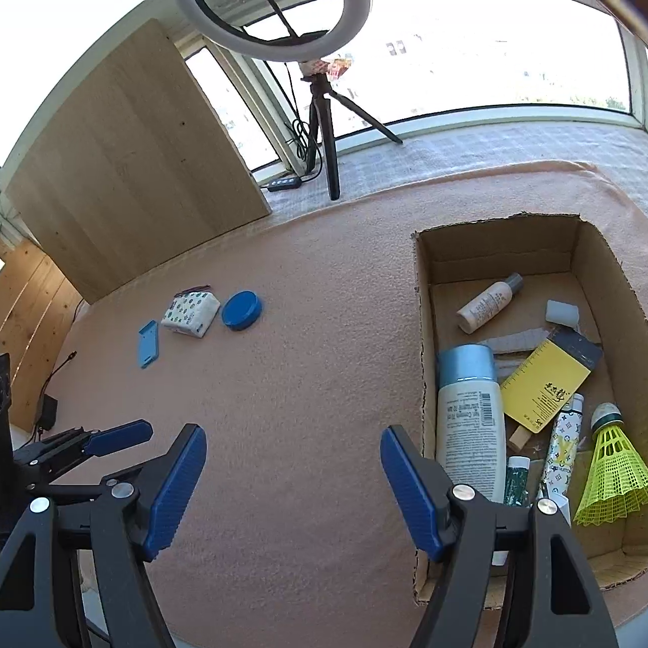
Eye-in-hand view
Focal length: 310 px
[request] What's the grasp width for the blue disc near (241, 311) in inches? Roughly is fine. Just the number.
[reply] 2
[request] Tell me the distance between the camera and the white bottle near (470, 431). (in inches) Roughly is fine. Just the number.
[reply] 6
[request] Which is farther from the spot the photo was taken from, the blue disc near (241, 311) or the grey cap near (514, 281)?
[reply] blue disc
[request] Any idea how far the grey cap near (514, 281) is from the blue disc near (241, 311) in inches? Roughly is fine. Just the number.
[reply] 11
